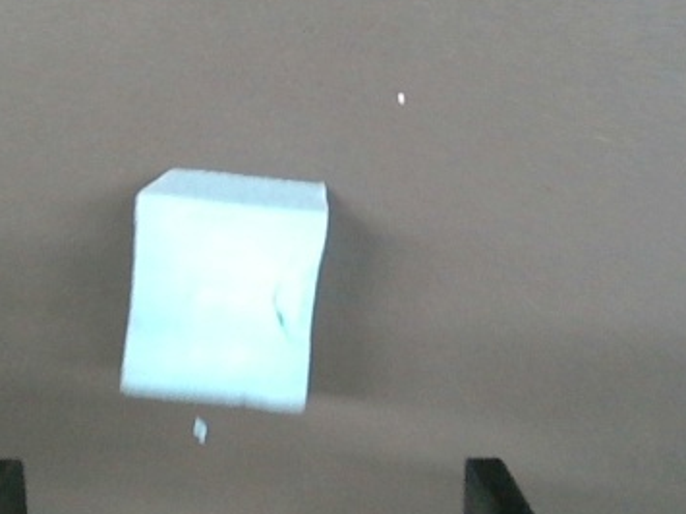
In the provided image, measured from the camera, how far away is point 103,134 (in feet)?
0.888

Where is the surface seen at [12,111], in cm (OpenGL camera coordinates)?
(-12.3, 5.4, -26.6)

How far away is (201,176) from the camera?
10.47 inches

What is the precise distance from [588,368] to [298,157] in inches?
5.55

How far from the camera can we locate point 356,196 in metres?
0.283

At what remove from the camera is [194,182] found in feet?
0.835

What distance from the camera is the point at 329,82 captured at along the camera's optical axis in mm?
272

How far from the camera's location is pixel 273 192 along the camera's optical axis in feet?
0.831

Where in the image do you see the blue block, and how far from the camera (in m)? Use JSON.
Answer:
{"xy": [227, 290], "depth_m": 0.231}

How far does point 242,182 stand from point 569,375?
149 millimetres

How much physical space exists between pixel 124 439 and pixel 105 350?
3.8 cm

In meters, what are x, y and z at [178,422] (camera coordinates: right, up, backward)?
(-0.066, -0.066, -0.299)

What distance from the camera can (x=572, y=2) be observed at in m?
0.271

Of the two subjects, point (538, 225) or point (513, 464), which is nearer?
point (538, 225)

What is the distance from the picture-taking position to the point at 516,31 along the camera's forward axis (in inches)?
10.72

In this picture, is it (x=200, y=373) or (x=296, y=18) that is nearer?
(x=200, y=373)

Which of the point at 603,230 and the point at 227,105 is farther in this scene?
the point at 603,230

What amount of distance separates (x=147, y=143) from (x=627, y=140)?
0.584 ft
